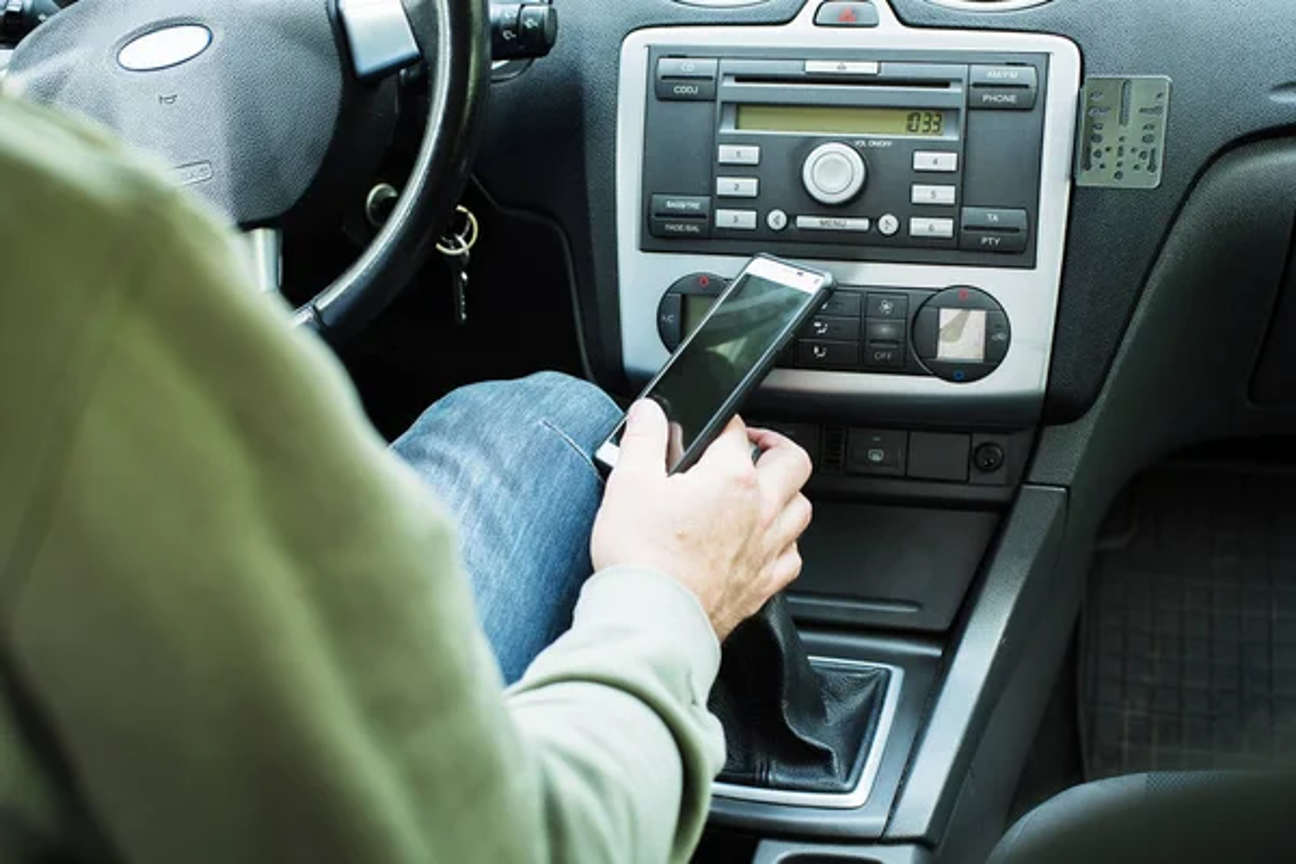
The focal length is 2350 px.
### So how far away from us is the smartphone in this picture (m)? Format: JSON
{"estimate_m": 1.28}

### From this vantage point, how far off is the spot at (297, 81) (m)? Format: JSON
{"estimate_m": 1.29}

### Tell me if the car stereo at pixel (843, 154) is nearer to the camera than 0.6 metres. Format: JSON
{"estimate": false}

